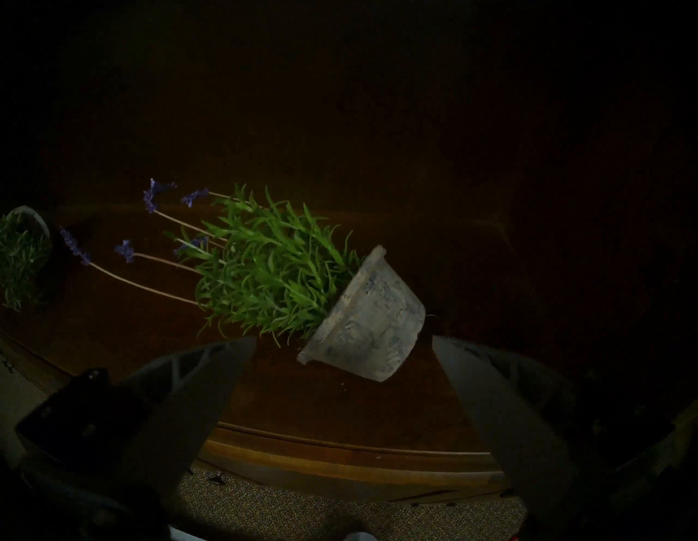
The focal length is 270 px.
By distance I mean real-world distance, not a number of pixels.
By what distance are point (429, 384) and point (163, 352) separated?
22.9cm

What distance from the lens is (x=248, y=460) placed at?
174mm

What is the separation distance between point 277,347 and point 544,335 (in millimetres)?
247

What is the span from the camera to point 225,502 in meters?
0.669

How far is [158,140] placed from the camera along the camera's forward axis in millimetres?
323

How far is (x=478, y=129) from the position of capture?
10.87 inches

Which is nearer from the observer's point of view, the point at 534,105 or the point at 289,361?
the point at 289,361

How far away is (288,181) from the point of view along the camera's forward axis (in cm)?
34.9

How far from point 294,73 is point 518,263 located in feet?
1.079

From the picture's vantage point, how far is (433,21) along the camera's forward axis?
20.8cm

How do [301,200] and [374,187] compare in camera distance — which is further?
[301,200]

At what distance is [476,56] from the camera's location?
8.81 inches

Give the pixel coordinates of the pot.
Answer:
(374,321)

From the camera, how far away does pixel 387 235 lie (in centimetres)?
33.3

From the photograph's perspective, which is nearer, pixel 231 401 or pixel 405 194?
pixel 231 401

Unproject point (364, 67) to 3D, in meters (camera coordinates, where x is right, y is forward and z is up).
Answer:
(0.020, 0.248, 0.204)

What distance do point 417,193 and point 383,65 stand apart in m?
0.154

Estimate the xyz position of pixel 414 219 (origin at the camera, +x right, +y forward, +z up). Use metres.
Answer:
(0.095, 0.358, 0.067)
